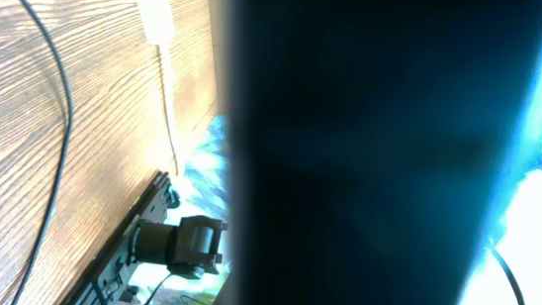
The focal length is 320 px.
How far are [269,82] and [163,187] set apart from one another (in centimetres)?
57.8

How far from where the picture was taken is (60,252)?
0.382 meters

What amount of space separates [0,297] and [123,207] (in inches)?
8.16

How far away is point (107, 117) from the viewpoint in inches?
17.69

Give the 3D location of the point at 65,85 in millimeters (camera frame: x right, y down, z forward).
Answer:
(-238, -77, 367)

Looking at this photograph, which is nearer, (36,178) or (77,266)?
(36,178)

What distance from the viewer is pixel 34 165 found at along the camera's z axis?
1.098 ft

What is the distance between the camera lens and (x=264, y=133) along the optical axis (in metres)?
0.072

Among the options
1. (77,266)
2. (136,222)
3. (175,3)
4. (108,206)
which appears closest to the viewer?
(77,266)

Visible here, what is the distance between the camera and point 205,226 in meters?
0.474

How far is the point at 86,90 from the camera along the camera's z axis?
405mm

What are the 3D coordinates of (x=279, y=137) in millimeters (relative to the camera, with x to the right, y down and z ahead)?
(2, -3, 72)

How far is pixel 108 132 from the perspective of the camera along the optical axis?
455 mm

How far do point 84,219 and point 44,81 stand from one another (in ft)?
0.600

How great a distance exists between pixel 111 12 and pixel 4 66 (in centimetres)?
18.6

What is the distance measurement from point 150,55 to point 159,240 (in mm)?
309

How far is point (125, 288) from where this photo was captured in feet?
1.594

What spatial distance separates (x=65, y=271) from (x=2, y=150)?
177 mm

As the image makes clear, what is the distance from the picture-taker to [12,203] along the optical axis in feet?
1.028

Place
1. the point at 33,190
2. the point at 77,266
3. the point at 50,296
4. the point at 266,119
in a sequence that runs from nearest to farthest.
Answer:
1. the point at 266,119
2. the point at 33,190
3. the point at 50,296
4. the point at 77,266

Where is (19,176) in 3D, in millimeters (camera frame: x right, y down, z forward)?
(-254, 25, 319)

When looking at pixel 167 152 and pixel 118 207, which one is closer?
pixel 118 207

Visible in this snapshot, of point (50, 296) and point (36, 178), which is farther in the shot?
point (50, 296)
